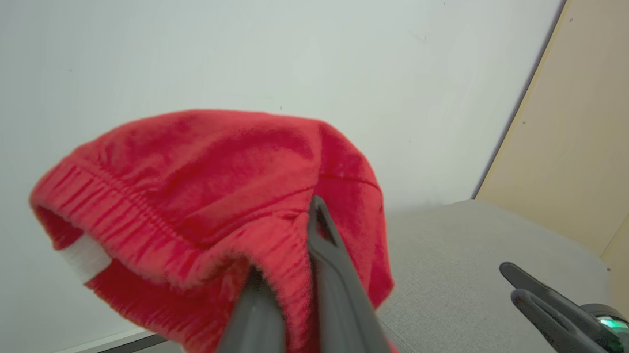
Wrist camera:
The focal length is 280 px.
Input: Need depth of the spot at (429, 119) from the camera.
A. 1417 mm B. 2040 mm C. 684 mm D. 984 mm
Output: D
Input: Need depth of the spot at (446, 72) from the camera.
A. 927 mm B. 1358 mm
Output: A
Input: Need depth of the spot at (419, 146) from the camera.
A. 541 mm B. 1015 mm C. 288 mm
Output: B
